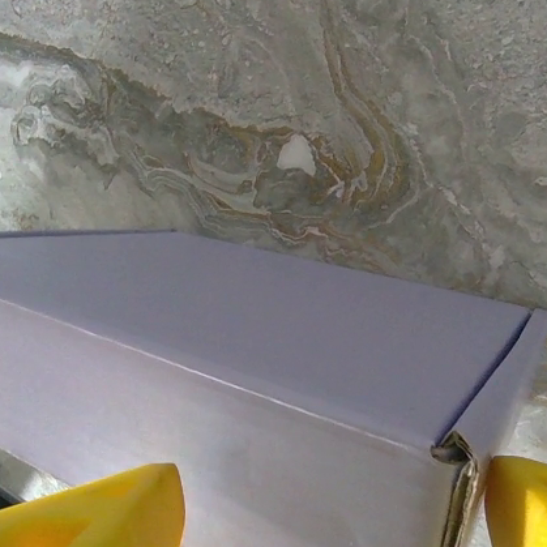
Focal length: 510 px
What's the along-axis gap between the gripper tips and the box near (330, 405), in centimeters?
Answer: 0.5 centimeters.
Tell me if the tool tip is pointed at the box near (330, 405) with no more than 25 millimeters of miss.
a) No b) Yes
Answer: b
